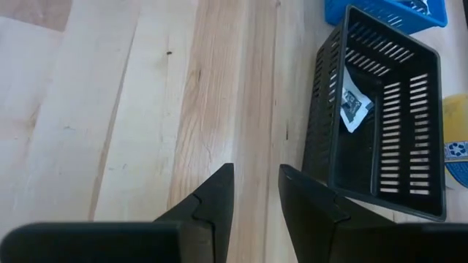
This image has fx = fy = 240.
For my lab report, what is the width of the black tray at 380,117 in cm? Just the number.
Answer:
11.0
